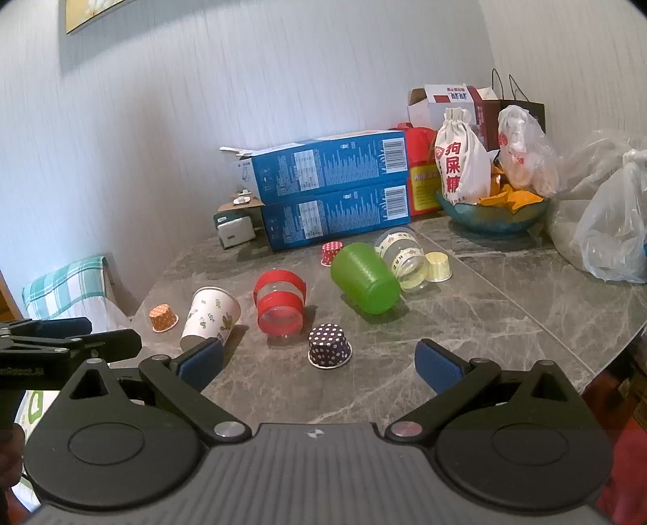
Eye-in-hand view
**Question:** After a horizontal flip of the picture, which one should I tell a viewer is the leftmost, the green plastic cup located at (358, 270) or the white paper cup located at (214, 312)?
**Answer:** The green plastic cup

**Question:** Using pixel coordinates with the origin at the top-left corner, does the white paper cup located at (214, 312) have a larger x value than the green plastic cup located at (358, 270)?
**Answer:** No

